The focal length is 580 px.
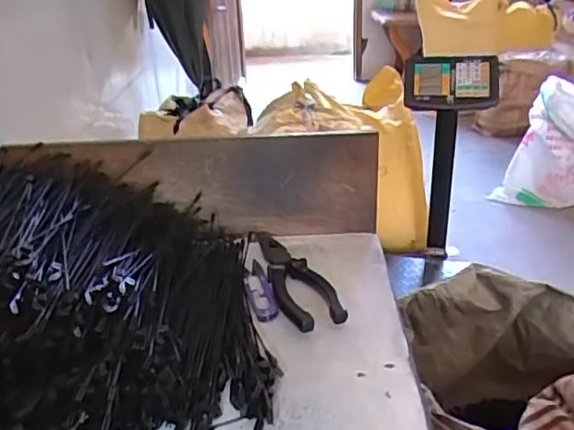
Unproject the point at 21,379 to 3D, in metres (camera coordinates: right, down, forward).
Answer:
(-0.175, 0.109, 0.385)

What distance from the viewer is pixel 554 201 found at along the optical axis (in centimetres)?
239.1

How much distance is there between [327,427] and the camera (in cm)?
38.8

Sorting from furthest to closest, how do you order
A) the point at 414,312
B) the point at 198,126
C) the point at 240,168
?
the point at 198,126
the point at 414,312
the point at 240,168

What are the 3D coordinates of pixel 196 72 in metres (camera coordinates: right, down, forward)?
(-0.349, -0.547, 2.237)

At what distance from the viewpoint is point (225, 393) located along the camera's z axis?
1.383 ft

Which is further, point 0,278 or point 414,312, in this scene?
point 414,312

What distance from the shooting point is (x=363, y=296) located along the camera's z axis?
52.2cm

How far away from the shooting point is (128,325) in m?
0.41

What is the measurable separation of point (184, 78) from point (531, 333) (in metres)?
2.31

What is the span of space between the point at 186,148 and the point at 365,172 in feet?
0.62

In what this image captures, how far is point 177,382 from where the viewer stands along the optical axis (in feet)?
1.27

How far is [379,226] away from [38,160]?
1683 millimetres

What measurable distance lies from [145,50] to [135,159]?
2.23 metres

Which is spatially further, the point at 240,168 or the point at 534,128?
the point at 534,128

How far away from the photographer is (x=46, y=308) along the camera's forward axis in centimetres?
39.9

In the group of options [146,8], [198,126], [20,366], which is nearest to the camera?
[20,366]

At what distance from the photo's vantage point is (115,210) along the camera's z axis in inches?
21.60

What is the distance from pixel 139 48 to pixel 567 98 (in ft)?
6.01

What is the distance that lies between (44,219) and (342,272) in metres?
0.27

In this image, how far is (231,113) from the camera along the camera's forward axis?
67.31 inches

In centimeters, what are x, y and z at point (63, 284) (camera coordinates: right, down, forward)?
(-16.2, 5.1, 42.3)

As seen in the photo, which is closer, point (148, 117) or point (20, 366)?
point (20, 366)
